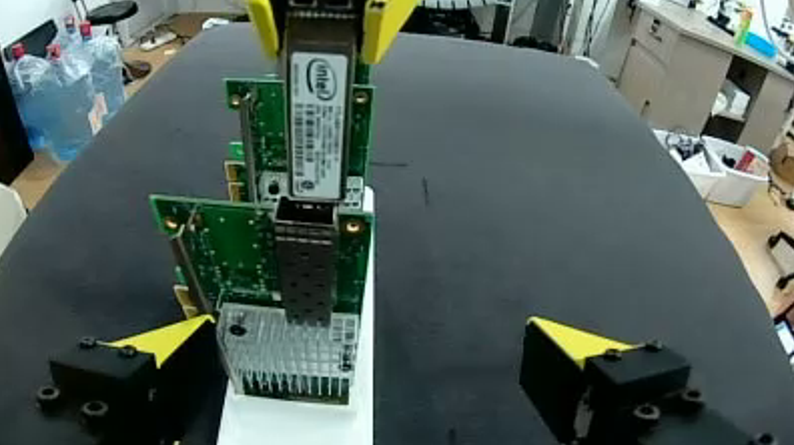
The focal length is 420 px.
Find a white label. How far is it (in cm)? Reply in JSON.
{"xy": [319, 75], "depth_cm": 9.3}
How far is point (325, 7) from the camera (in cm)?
8.9
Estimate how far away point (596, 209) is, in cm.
35.8
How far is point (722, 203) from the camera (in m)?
1.590
